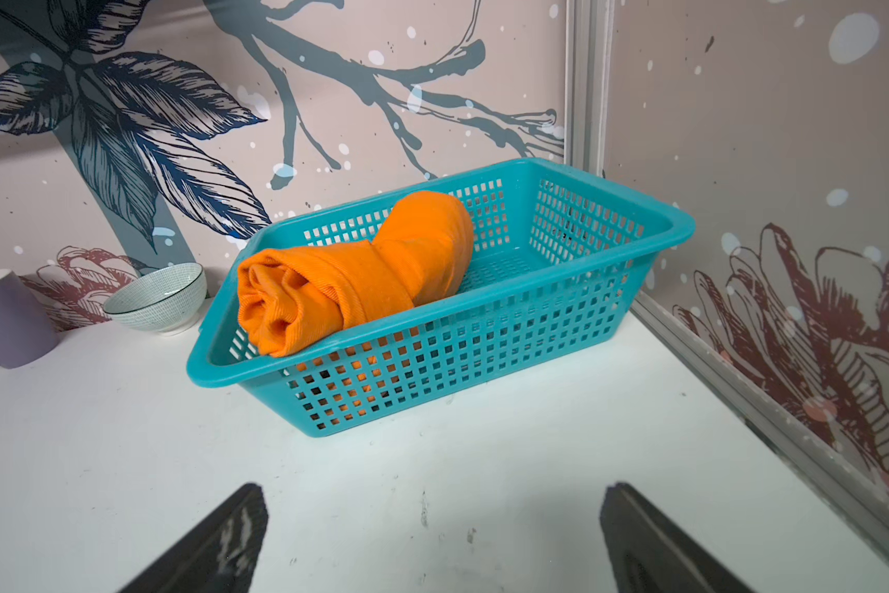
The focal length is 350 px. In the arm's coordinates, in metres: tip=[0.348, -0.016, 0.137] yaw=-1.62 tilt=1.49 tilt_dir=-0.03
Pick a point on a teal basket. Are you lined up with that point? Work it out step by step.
Teal basket: pixel (471, 358)
Going straight down, the gripper lands: below the picture
Error right in the picture ≈ 0.017 m
Error up in the picture ≈ 0.158 m
Picture right, in the arm's axes = (cos(yaw), sin(yaw)) = (cos(-1.62), sin(-1.62)) = (-0.049, -0.999)
Picture up, in the arm's axes = (-sin(yaw), cos(yaw)) = (0.999, -0.049)
Move = error right · picture right + error up · picture up = 0.017 · (-0.049, -0.999) + 0.158 · (0.999, -0.049) = (0.157, -0.025) m
Target = tip + move = (0.348, -0.016) + (0.157, -0.025) = (0.505, -0.041) m
Length of the move = √(0.157² + (-0.025)²) = 0.159 m
Lined up (within 0.02 m)? 0.159 ≥ 0.02, so no
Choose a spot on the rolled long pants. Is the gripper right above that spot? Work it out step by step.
Rolled long pants: pixel (352, 278)
Going straight down, the gripper lands: below the picture
Error right in the picture ≈ -0.054 m
Error up in the picture ≈ 0.143 m
Picture right, in the arm's axes = (cos(yaw), sin(yaw)) = (cos(-1.62), sin(-1.62)) = (-0.049, -0.999)
Picture up, in the arm's axes = (-sin(yaw), cos(yaw)) = (0.999, -0.049)
Move = error right · picture right + error up · picture up = -0.054 · (-0.049, -0.999) + 0.143 · (0.999, -0.049) = (0.146, 0.047) m
Target = tip + move = (0.348, -0.016) + (0.146, 0.047) = (0.494, 0.031) m
Length of the move = √(0.146² + 0.047²) = 0.153 m
Lined up (within 0.02 m)? 0.153 ≥ 0.02, so no
